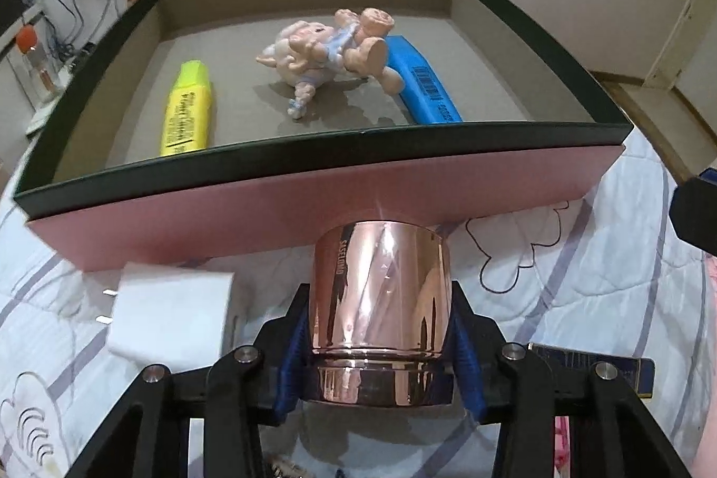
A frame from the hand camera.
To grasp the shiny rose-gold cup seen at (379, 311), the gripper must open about four centimetres.
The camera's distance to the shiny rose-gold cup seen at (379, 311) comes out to eight centimetres.
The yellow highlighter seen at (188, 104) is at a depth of fifteen centimetres.
